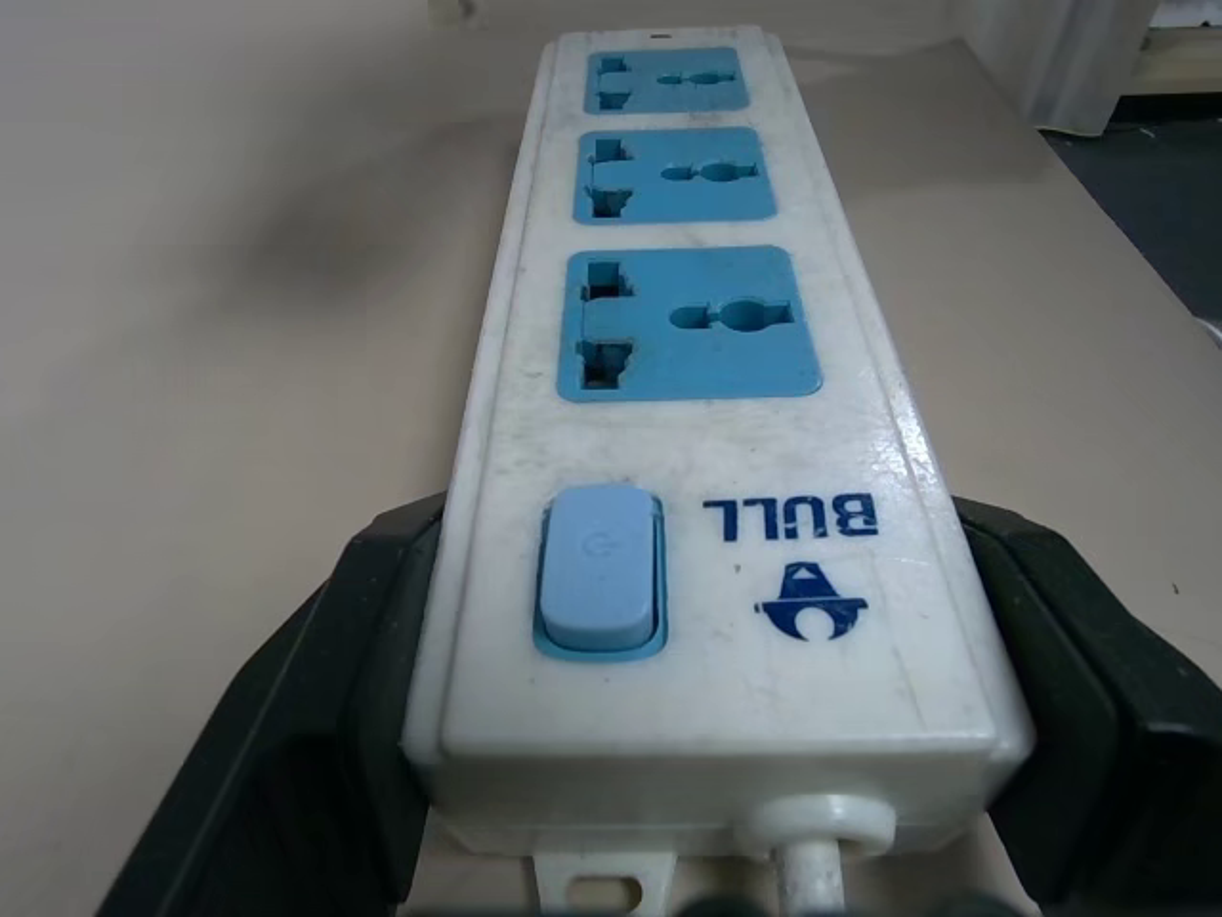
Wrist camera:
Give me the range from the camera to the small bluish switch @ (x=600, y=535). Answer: About 7.5 cm
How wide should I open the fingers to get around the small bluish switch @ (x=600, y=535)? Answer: About 1.1 cm
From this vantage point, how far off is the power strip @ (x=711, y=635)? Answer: About 7.0 cm
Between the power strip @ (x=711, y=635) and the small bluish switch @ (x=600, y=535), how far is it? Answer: About 1.4 cm
